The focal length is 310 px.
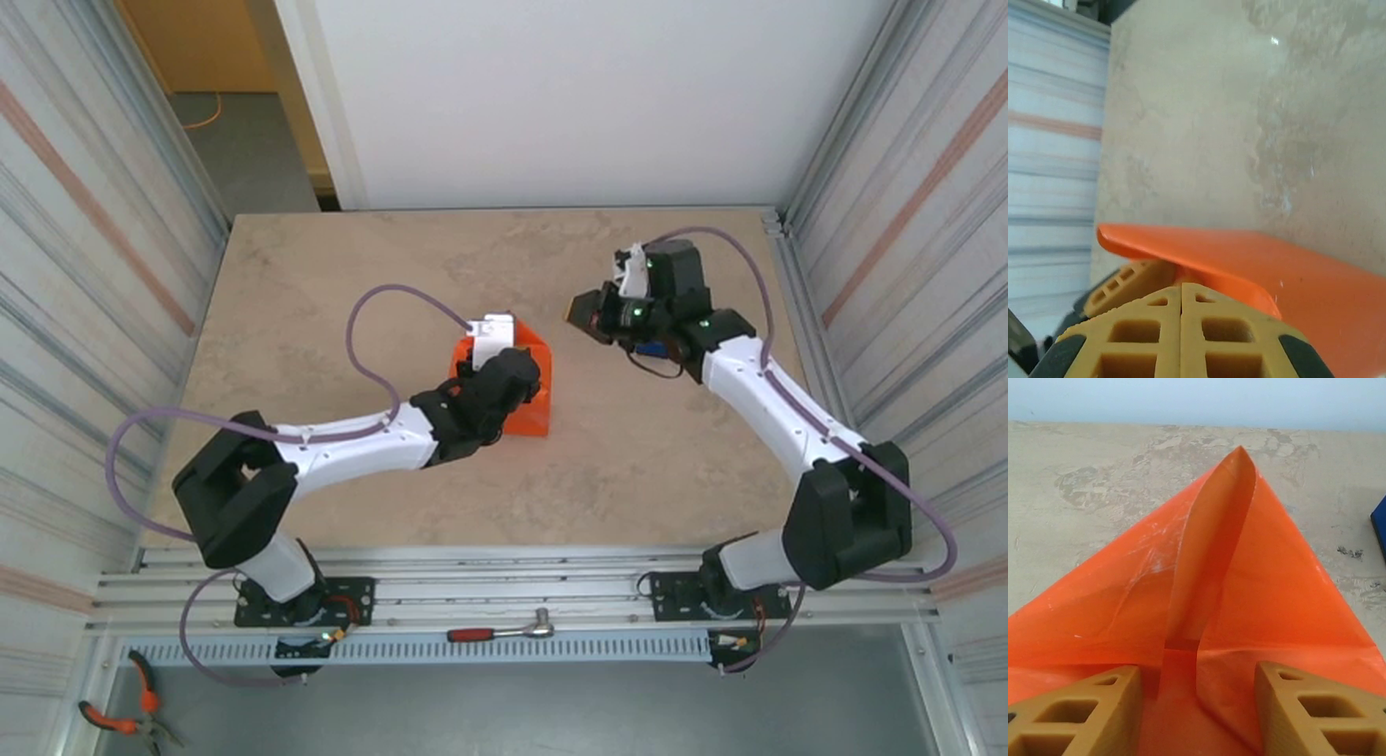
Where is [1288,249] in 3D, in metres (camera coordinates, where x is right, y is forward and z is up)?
(0.078, 0.269, -0.052)

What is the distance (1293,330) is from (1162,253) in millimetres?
100

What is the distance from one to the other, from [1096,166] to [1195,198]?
0.43m

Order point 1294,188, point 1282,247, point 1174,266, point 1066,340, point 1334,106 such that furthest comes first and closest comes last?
point 1294,188 > point 1334,106 > point 1282,247 > point 1174,266 > point 1066,340

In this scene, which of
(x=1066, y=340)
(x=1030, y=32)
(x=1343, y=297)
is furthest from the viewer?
(x=1030, y=32)

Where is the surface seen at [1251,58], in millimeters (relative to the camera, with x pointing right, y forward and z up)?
(65, 379, 159)

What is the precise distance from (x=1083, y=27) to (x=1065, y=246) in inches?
20.99

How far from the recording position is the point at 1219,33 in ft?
1.41

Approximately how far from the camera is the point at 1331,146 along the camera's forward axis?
29.3 cm

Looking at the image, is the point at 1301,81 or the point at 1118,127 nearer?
the point at 1301,81

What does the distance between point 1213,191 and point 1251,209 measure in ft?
0.23

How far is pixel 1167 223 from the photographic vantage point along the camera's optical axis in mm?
493

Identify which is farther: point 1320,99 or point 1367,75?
point 1320,99

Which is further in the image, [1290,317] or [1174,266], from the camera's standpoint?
[1174,266]

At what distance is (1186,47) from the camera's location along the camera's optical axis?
489 millimetres

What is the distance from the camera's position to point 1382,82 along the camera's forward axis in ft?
0.86

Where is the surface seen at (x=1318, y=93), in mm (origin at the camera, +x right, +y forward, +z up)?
(118, 306, 93)

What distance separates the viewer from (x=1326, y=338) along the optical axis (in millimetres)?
184

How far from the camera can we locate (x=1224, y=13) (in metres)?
0.42

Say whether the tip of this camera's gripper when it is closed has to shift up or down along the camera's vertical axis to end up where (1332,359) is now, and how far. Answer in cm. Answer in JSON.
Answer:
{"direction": "down", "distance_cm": 6.9}

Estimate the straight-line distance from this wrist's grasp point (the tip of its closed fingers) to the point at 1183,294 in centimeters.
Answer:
1.1

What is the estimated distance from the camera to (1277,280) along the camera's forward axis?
0.17 meters

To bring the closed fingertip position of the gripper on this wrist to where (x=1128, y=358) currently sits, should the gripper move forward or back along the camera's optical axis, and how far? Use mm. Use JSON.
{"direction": "back", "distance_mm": 34}

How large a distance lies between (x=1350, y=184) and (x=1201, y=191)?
0.20m

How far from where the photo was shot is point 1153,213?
530 millimetres

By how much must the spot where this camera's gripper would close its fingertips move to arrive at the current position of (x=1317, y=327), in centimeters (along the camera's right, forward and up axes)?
(7.2, 8.5, -4.5)

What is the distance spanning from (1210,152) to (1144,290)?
0.825 ft
